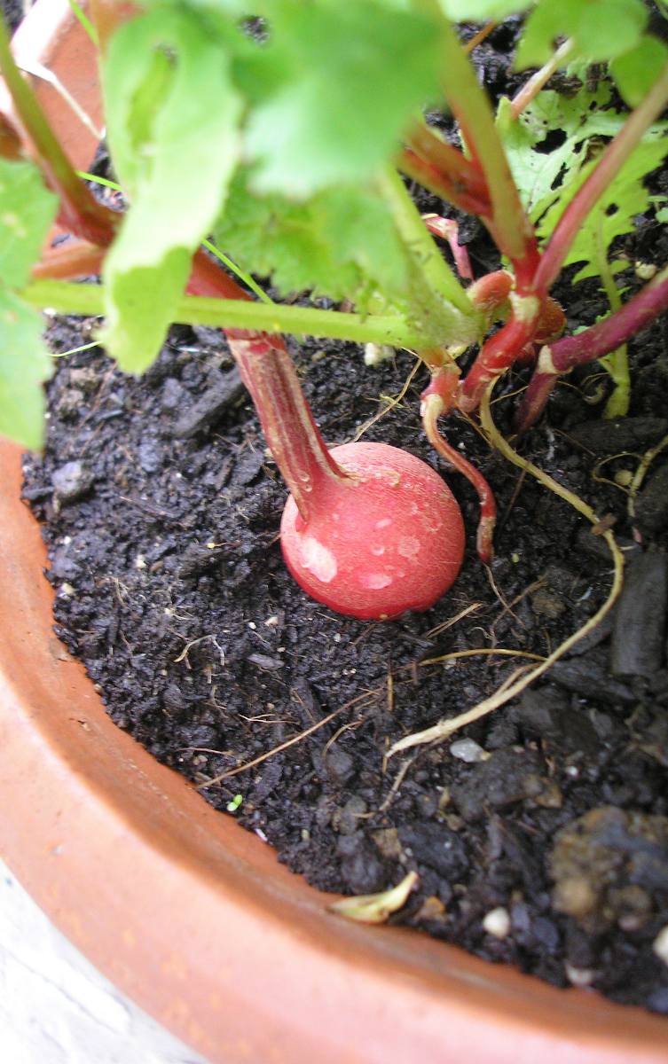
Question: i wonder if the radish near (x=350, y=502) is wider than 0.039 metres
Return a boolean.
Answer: false

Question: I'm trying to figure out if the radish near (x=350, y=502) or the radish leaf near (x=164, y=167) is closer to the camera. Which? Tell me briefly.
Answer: The nearer one is the radish leaf.

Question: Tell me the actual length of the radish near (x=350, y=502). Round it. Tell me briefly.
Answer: 0.06 metres.

